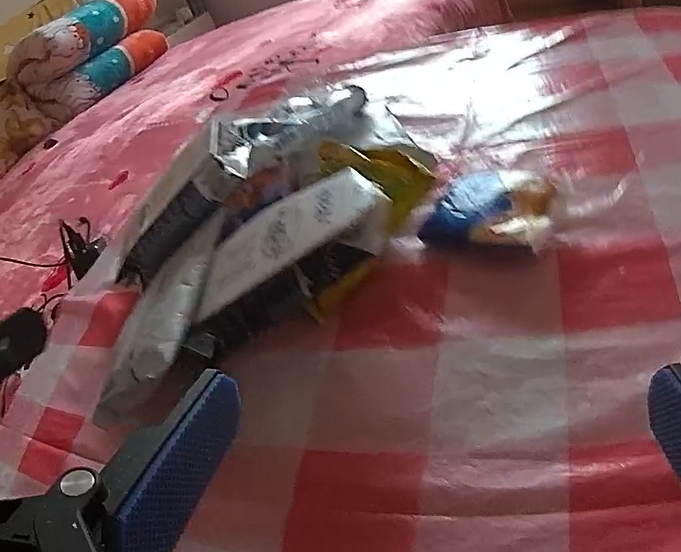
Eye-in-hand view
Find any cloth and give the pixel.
(526, 510)

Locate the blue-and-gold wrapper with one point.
(493, 207)

